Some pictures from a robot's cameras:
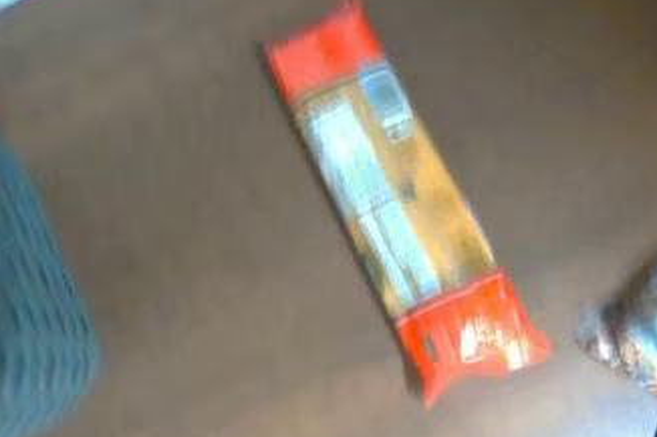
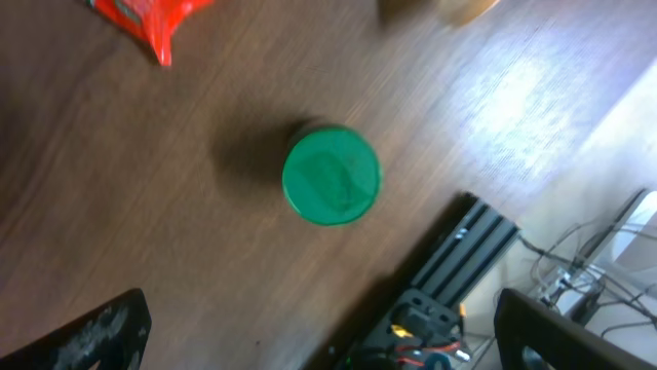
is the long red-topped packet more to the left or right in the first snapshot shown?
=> right
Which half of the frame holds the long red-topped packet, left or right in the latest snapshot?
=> left
